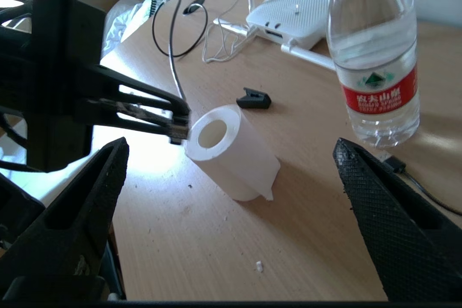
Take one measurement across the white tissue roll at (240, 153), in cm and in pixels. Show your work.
Physical size ≈ 7.5 cm
Opposite edges: (213, 181), (260, 135)
Size in the image = √((260 - 213)² + (181 - 135)²) = 66 px
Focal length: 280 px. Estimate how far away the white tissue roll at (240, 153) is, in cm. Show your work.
Depth = focal length × physical size / size in the image = 280 × 7.5 / 66 = 31.8 cm
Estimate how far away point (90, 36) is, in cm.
18.8
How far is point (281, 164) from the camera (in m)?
0.342
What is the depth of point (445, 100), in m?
0.277
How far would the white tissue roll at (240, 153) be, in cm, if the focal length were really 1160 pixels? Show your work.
Depth = focal length × physical size / size in the image = 1160 × 7.5 / 66 = 131.8 cm
